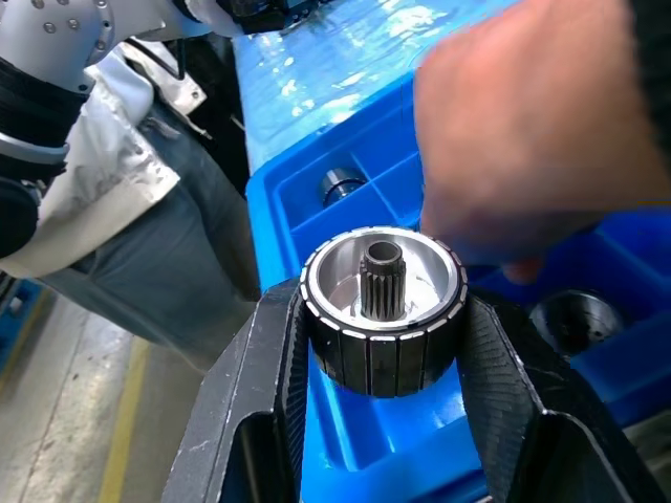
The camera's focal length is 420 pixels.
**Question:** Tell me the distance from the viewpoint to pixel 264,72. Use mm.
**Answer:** 676

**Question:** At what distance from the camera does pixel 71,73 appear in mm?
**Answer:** 239

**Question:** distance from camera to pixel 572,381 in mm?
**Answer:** 63

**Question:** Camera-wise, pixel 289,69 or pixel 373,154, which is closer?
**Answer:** pixel 373,154

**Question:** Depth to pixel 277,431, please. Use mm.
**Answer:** 60

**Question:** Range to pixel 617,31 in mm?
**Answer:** 64

